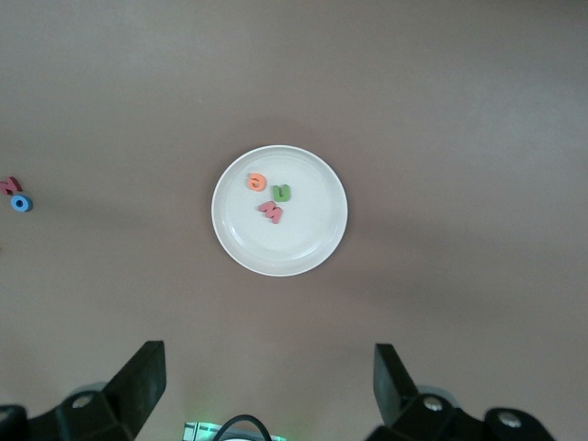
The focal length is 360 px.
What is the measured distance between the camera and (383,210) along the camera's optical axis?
545mm

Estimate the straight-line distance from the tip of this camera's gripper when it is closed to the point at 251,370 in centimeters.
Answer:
50.9

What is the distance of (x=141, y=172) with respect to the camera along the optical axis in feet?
1.73

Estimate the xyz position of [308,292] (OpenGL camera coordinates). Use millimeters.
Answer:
(20, -116, -583)

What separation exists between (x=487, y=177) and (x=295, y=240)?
30.5cm

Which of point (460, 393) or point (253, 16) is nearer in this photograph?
point (253, 16)

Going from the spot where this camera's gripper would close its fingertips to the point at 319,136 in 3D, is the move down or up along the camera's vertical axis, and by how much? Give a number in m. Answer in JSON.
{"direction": "up", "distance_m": 0.183}

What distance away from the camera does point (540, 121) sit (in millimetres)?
510

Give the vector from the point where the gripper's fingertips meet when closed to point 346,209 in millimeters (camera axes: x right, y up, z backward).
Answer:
(84, 77, -354)

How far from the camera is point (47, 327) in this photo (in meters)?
0.60

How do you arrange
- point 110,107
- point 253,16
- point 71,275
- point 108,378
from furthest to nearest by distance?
point 108,378
point 71,275
point 110,107
point 253,16

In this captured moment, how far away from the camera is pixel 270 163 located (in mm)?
517

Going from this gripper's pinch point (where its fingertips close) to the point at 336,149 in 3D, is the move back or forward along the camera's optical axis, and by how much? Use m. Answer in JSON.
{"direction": "forward", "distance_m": 0.355}

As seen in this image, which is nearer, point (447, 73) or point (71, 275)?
point (447, 73)

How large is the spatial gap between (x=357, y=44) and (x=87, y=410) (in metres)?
0.50

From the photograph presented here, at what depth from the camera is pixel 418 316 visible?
595 mm

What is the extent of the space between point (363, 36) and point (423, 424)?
49.2 centimetres

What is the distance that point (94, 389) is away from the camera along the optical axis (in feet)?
2.10

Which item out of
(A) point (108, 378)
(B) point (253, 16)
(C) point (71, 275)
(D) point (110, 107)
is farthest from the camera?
(A) point (108, 378)

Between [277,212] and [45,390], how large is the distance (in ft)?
1.77

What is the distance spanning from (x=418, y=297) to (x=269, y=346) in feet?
0.87

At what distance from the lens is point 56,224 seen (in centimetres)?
54.9

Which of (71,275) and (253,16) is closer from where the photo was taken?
(253,16)

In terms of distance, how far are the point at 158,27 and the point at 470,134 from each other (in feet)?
1.51

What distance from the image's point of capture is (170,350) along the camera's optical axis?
0.61 m

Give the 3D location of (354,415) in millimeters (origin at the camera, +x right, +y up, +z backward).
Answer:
(107, -359, -655)

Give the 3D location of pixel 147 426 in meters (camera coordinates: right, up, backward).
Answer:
(-0.280, -0.385, -0.662)
